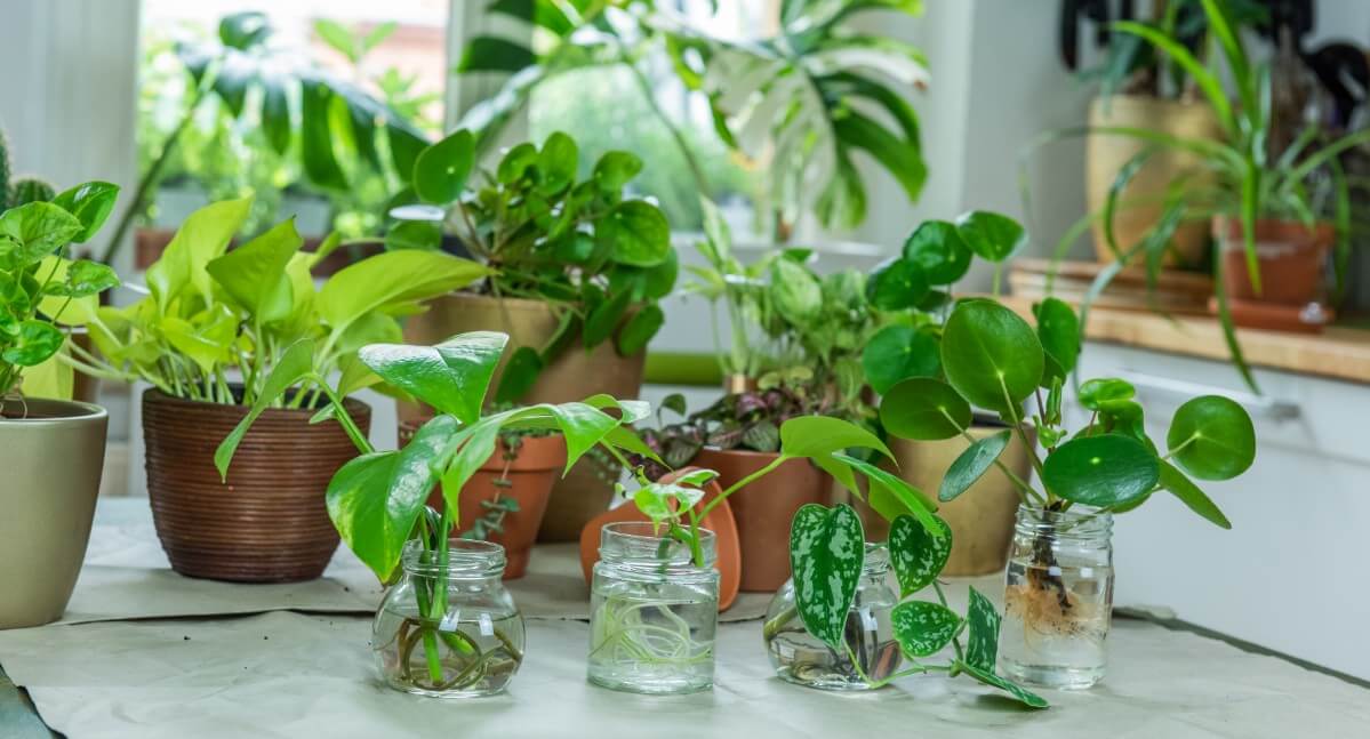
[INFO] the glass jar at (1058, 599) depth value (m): 1.45
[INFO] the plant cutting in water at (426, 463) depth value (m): 1.25
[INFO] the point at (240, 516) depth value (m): 1.59
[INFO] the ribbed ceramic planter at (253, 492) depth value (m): 1.58
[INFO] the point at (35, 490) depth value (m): 1.42
